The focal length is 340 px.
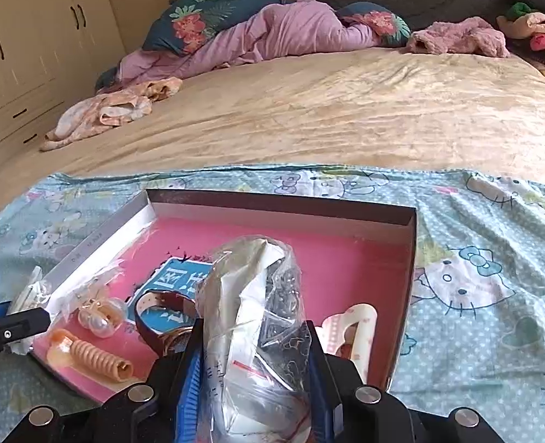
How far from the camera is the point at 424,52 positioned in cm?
104.9

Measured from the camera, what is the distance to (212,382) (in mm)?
87

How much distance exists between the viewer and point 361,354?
0.543ft

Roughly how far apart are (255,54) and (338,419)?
1.48 meters

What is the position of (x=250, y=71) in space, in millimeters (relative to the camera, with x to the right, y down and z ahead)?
(-76, -550, 1146)

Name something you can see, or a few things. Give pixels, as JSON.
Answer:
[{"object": "crumpled clear bag", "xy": [256, 319]}]

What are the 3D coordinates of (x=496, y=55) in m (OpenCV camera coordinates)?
(0.843, -0.638, 0.941)

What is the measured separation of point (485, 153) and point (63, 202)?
669 mm

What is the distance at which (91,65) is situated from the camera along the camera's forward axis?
222.5 cm

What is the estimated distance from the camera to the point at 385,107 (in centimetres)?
58.1

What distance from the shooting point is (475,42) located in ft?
3.21

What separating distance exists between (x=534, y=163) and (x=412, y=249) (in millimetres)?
312

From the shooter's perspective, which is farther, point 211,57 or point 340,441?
point 211,57

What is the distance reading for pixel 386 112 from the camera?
55.7 cm

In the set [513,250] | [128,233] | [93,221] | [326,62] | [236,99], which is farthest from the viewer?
[326,62]

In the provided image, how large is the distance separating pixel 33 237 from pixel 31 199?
0.607 feet

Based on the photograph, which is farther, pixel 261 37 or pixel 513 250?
pixel 261 37

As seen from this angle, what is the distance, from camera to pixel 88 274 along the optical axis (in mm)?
309
